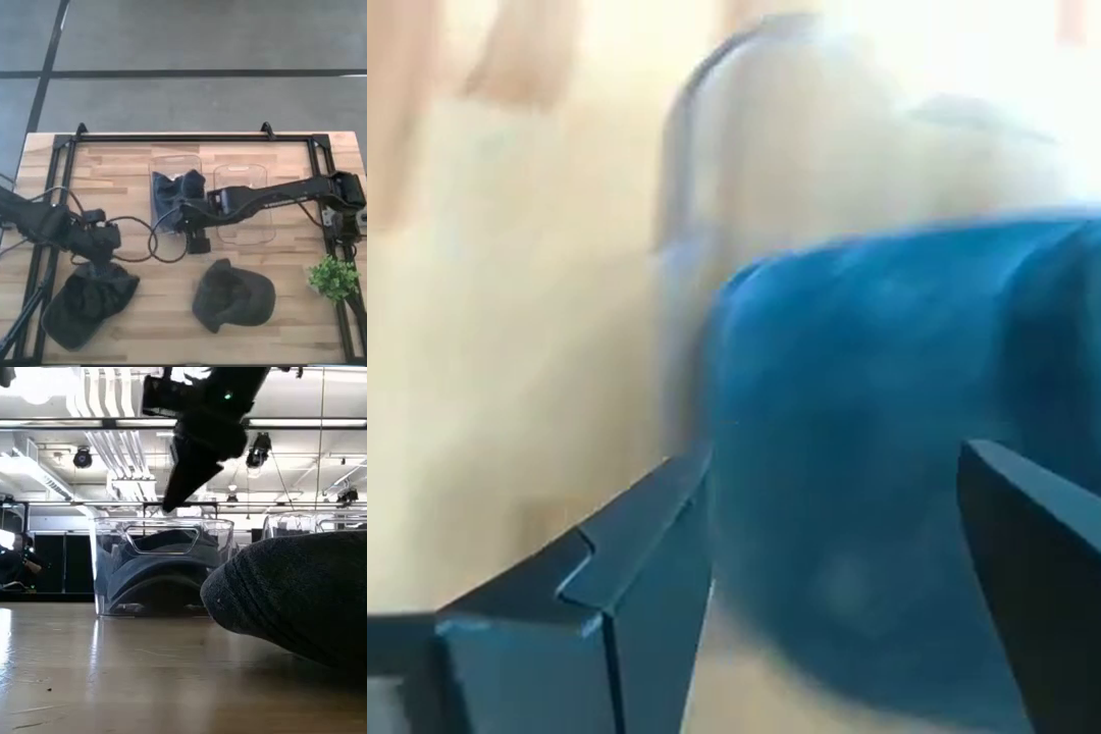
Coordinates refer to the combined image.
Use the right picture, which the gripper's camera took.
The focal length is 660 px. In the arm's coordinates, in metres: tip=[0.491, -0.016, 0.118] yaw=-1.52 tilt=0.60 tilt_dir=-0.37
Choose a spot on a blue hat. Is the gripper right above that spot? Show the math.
Blue hat: pixel (996, 408)
Spot straight below the gripper: (763, 483)
Offset right in the picture: about 0.051 m
Offset up in the picture: about 0.018 m
Picture right, in the arm's axes = (cos(yaw), sin(yaw)) = (cos(-1.52), sin(-1.52)) = (0.051, -0.999)
Picture up, in the arm's axes = (-sin(yaw), cos(yaw)) = (0.999, 0.051)
Move = offset right * picture right + offset up * picture up = 0.051 * (0.051, -0.999) + 0.018 * (0.999, 0.051) = (0.021, -0.050) m
Target = tip + move = (0.491, -0.016) + (0.021, -0.050) = (0.512, -0.066) m
Length of the move = sqrt(0.021^2 + (-0.050)^2) = 0.054 m
Lined up (within 0.02 m)? 0.054 >= 0.02, so no
